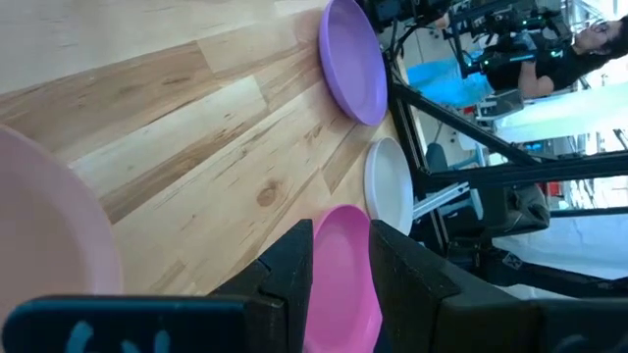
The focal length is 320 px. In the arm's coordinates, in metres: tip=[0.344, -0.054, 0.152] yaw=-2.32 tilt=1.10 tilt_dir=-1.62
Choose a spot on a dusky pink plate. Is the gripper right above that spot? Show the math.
Dusky pink plate: at (343, 325)
Where the gripper would land: (113, 247)
Error right in the picture ≈ 0.286 m
Error up in the picture ≈ -0.084 m
Picture right, in the arm's axes = (cos(yaw), sin(yaw)) = (cos(-2.32), sin(-2.32)) = (-0.681, -0.732)
Picture up, in the arm's axes = (-sin(yaw), cos(yaw)) = (0.732, -0.681)
Move = error right × picture right + error up × picture up = 0.286 × (-0.681, -0.732) + (-0.084) × (0.732, -0.681) = (-0.256, -0.152) m
Goal = tip + move = (0.344, -0.054) + (-0.256, -0.152) = (0.088, -0.206) m
Distance to move = √((-0.256)² + (-0.152)²) = 0.298 m
Lined up (within 0.02 m)? 0.298 ≥ 0.02, so no
